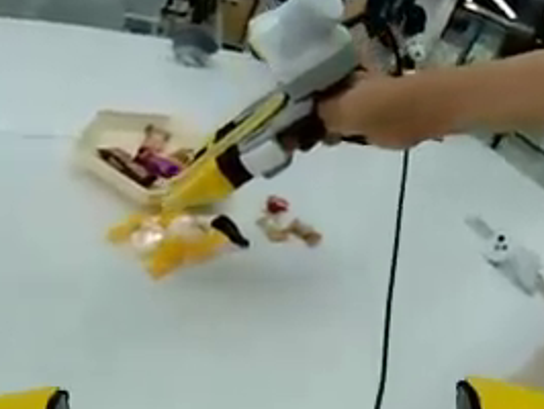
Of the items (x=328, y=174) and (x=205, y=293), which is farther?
(x=328, y=174)

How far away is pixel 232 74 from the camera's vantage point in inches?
42.65

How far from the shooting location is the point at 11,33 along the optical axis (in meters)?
0.765

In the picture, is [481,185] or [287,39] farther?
[481,185]

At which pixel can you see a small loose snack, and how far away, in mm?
(285, 225), 541 mm

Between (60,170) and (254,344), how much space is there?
0.294 m

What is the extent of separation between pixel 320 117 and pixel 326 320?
21.1 centimetres

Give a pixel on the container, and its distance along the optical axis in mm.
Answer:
(127, 138), 569 mm

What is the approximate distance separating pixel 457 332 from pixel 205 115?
21.70 inches

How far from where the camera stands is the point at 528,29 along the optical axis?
1.851 meters

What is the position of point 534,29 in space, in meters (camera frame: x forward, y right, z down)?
(1.788, 1.355, -0.873)

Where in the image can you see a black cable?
(383, 381)

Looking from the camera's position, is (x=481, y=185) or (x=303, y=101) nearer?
(x=303, y=101)

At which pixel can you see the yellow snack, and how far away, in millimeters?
(170,242), 412 millimeters

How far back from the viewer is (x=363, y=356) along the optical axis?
40.1 cm

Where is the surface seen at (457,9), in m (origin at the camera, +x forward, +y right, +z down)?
(5.064, 2.537, -2.610)

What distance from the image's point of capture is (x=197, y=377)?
31.2 cm

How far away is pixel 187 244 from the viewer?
421 millimetres

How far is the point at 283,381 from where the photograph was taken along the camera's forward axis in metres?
0.341

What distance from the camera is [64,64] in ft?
2.385

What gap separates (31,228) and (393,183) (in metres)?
0.683
